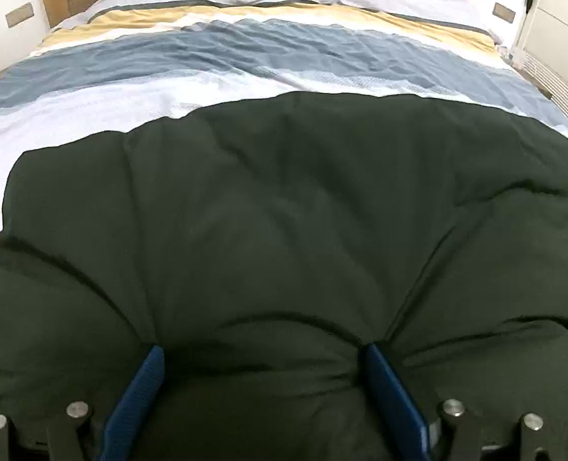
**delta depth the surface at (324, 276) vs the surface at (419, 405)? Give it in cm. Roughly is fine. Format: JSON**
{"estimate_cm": 4}

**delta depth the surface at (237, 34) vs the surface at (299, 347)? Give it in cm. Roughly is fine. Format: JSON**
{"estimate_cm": 44}

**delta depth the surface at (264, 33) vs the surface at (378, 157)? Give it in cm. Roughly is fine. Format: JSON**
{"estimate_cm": 42}

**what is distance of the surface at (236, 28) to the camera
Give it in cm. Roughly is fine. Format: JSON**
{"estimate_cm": 56}

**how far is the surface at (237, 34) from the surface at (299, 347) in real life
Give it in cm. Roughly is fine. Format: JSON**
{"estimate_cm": 63}

